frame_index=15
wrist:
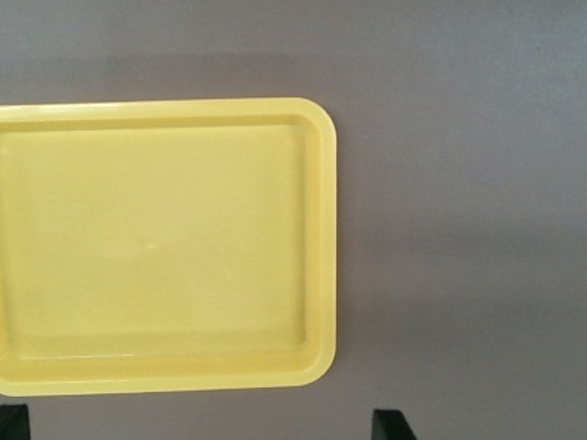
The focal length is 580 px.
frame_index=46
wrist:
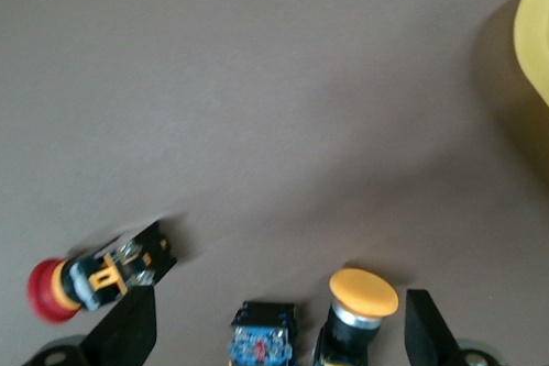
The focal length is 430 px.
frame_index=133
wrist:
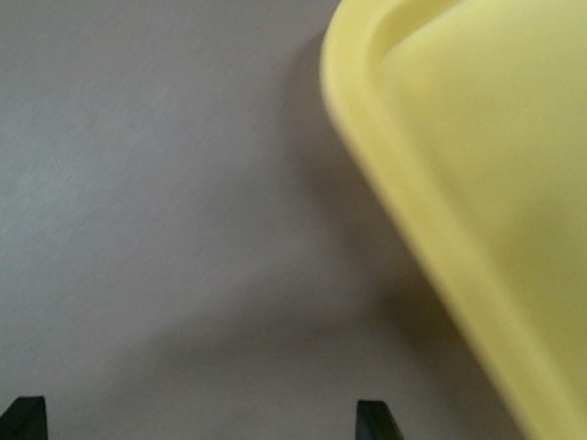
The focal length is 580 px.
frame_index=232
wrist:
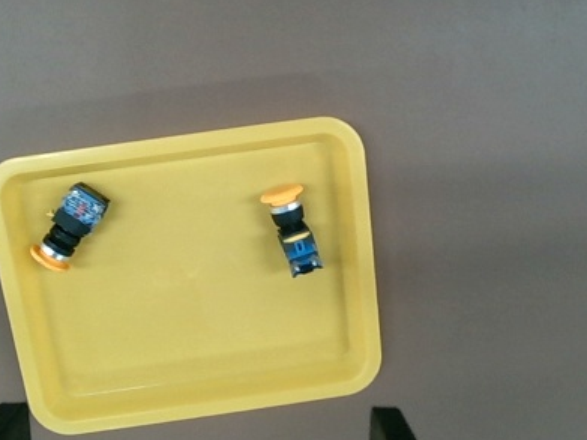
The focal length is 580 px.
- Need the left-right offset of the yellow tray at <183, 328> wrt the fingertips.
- Left 45 mm.
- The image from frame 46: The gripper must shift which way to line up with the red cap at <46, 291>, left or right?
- Left.
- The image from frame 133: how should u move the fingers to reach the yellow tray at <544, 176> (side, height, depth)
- Right 125 mm, up 65 mm, forward 62 mm.
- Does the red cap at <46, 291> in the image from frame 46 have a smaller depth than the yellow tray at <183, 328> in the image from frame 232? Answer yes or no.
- Yes.
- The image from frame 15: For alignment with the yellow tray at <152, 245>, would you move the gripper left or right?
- Left.
